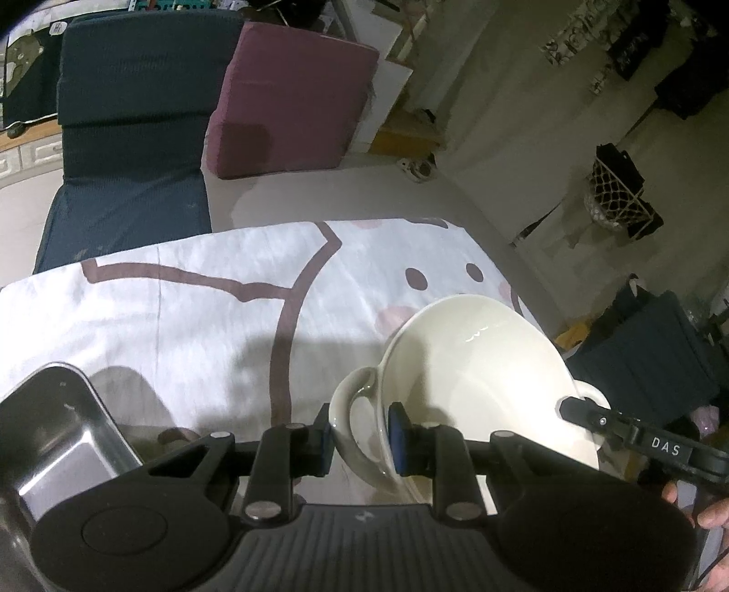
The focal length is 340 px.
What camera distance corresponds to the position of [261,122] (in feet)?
4.145

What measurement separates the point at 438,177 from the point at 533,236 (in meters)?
0.843

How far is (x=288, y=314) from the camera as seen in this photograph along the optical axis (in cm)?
21.9

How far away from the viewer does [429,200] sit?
2.070 metres

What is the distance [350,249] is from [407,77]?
199.3 centimetres

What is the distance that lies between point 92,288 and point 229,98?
132.6 centimetres

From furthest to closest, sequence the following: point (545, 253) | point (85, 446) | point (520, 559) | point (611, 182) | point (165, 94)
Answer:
point (545, 253) → point (611, 182) → point (165, 94) → point (85, 446) → point (520, 559)

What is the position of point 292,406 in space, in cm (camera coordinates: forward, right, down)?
(18.8, -4.0, 4.2)

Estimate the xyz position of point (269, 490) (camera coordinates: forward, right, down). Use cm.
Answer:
(6.7, -2.0, 3.5)

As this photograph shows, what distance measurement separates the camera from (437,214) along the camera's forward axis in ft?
6.593

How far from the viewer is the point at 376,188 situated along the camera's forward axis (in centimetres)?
188.1

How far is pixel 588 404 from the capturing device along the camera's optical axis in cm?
18.6

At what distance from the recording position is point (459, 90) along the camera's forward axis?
6.858ft

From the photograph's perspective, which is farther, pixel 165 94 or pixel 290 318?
pixel 165 94

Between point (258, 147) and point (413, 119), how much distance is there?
4.876ft

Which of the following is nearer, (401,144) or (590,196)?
(590,196)

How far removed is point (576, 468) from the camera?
0.070 metres

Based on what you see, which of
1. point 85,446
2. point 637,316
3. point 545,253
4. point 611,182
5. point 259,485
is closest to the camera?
point 259,485

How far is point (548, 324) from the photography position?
1894mm

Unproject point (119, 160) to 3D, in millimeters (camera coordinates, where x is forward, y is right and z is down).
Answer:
(560, -562, -396)

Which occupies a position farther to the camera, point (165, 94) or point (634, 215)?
point (634, 215)

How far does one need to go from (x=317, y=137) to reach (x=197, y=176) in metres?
1.075

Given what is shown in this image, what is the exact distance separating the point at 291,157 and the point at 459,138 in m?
1.436
